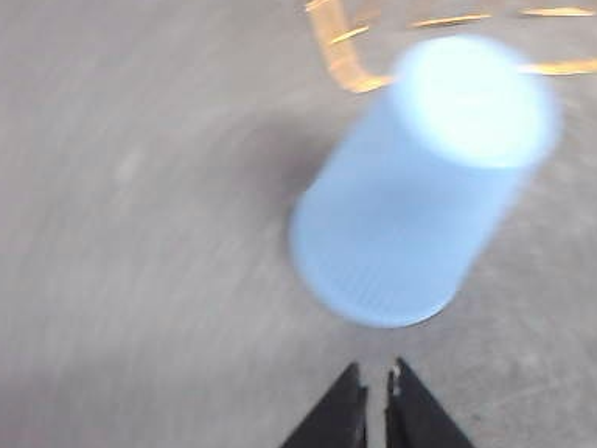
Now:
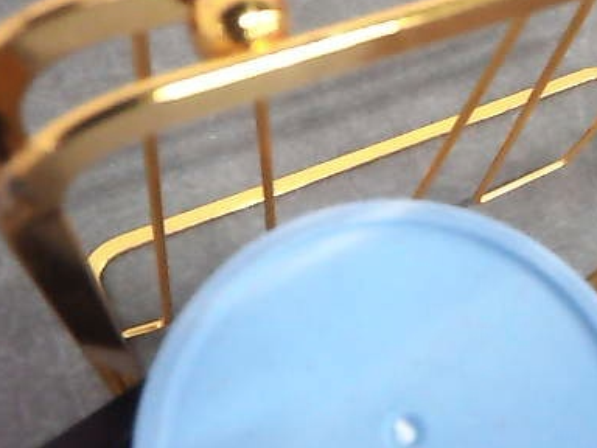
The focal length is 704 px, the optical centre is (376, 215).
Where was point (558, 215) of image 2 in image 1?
out of view
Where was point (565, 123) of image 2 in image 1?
out of view
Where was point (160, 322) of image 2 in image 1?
out of view
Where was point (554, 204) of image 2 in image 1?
out of view
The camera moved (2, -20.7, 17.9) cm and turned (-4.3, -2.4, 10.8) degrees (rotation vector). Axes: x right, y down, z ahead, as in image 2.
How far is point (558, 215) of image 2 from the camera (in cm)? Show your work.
Same point in image 1: out of view, so can't triangulate
Estimated depth ~ 26.5 cm
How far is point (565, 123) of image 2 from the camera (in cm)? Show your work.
Same point in image 1: out of view, so can't triangulate
Estimated depth ~ 28.5 cm
